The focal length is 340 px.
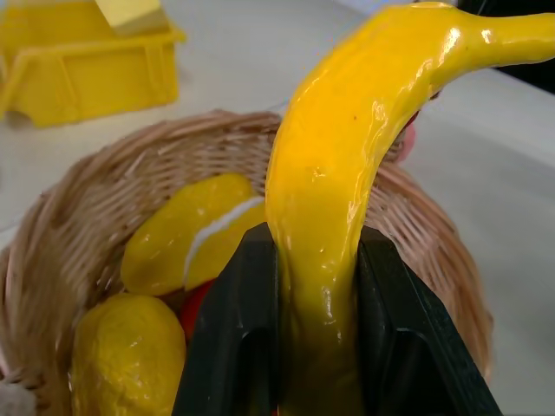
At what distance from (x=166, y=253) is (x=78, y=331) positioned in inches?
2.13

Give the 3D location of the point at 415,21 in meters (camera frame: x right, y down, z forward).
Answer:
(0.033, -0.045, 0.081)

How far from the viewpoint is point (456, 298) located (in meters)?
0.153

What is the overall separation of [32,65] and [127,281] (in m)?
0.228

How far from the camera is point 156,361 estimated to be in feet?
0.473

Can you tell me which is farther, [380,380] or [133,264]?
[133,264]

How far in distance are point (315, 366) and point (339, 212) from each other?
0.105 feet

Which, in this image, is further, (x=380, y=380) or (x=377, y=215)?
(x=377, y=215)

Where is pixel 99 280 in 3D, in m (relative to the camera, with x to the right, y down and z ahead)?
(-0.098, 0.039, 0.187)

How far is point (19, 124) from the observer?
32.7cm

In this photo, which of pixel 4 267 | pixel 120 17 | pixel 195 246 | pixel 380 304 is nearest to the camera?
pixel 380 304

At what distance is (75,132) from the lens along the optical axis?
1.081 ft

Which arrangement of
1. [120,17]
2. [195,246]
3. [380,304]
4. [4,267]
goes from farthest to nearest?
1. [120,17]
2. [195,246]
3. [4,267]
4. [380,304]

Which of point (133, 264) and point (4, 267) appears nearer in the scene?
point (4, 267)

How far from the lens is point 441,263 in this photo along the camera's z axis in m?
0.169

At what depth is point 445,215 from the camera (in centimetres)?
17.5

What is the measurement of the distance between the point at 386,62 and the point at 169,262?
0.489 feet

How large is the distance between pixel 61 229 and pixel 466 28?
0.564 ft

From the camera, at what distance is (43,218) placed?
0.473 feet

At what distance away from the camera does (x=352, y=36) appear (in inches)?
3.31

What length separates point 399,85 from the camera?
77 millimetres

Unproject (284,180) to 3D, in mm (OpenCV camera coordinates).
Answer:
(1, -6, 76)

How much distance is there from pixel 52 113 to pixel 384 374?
37.1 centimetres
